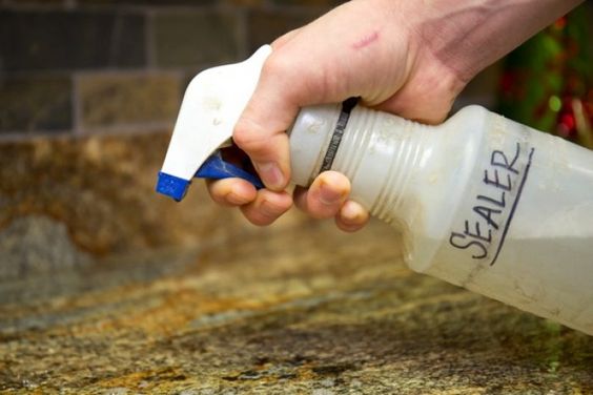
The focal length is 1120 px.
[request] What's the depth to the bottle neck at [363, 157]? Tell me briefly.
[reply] The bottle neck at [363, 157] appears at a camera distance of 0.580 meters.
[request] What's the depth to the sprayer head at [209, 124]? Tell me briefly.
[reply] The sprayer head at [209, 124] appears at a camera distance of 0.581 meters.
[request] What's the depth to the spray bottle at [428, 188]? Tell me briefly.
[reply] The spray bottle at [428, 188] appears at a camera distance of 0.568 meters.
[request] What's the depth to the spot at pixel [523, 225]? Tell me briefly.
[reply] The spot at pixel [523, 225] appears at a camera distance of 0.559 meters.
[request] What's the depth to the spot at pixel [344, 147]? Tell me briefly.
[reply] The spot at pixel [344, 147] appears at a camera distance of 0.581 meters.
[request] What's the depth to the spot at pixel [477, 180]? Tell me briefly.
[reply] The spot at pixel [477, 180] appears at a camera distance of 0.561 meters.
